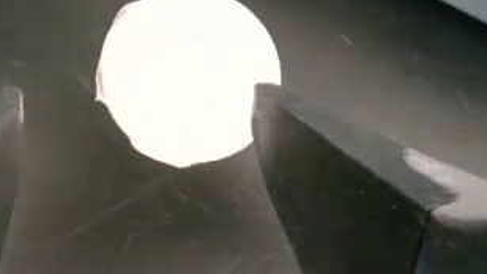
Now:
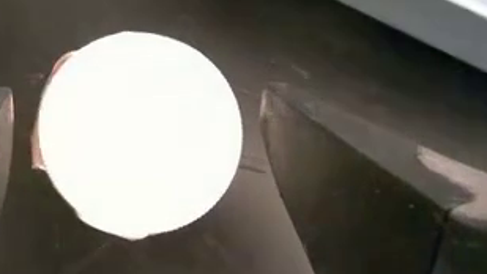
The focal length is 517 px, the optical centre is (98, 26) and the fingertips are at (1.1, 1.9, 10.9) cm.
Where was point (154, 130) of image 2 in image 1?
[201, 71]
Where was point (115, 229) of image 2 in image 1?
[163, 158]
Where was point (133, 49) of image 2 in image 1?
[186, 5]
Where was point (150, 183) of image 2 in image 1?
[195, 118]
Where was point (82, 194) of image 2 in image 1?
[136, 124]
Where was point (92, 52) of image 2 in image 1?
[148, 2]
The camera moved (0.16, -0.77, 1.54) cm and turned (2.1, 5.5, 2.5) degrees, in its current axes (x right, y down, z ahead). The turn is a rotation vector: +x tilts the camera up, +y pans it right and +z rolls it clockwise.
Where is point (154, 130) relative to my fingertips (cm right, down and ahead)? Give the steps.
In image 1: (201, 71)
Lens distortion: small
Without the rotation = (201, 71) rotated by (-2.1, -5.5, -2.5) degrees = (153, 86)
Parallax in y = 86 − 130 = -44 px
Pixels from centre = 86 − 26 = 60 px
Depth = (focal length × move down − pixels from centre × move ahead) ÷ parallax = (517 × (-0.77) − 60 × 1.54) ÷ (-44) = (-398.09 − 92.4) ÷ (-44) = -490.49 ÷ (-44) = 11.1 cm
Right of the camera = (x − centre x) × depth ÷ focal length = (154 − 98) × 11.1 ÷ 517 = 1.2 cm
Down from the camera = (y − centre y) × depth ÷ focal length = (130 − 26) × 11.1 ÷ 517 = 2.2 cm
Offset = (right, down, depth) − fingertips = (1.2, 2.2, 11.1) − (1.1, 1.9, 10.9) = (0.1, 0.3, 0.2) cm
Between the fingers? yes
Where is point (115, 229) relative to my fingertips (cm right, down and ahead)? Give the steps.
In image 1: (163, 158)
Lens distortion: small
Without the rotation = (163, 158) rotated by (-2.1, -5.5, -2.5) degrees = (120, 175)
Parallax in y = 175 − 229 = -54 px
Pixels from centre = 175 − 26 = 149 px
Depth = (focal length × move down − pixels from centre × move ahead) ÷ parallax = (517 × (-0.77) − 149 × 1.54) ÷ (-54) = (-398.09 − 229.46) ÷ (-54) = -627.55 ÷ (-54) = 11.6 cm
Right of the camera = (x − centre x) × depth ÷ focal length = (115 − 98) × 11.6 ÷ 517 = 0.4 cm
Down from the camera = (y − centre y) × depth ÷ focal length = (229 − 26) × 11.6 ÷ 517 = 4.6 cm
Offset = (right, down, depth) − fingertips = (0.4, 4.6, 11.6) − (1.1, 1.9, 10.9) = (-0.7, 2.7, 0.7) cm
Between the fingers? no
